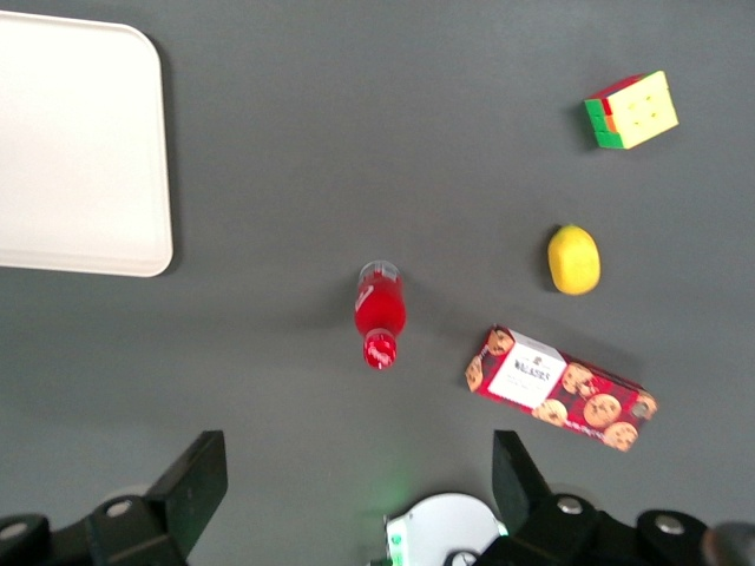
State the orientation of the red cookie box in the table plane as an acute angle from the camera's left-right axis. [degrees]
25
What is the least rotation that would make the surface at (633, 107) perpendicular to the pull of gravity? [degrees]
2
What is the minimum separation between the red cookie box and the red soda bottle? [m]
0.137
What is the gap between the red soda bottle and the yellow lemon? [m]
0.176
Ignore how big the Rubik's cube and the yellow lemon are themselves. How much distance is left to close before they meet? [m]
0.088
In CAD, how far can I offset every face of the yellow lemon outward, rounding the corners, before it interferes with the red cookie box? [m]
0.073
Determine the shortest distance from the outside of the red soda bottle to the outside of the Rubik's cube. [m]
0.261
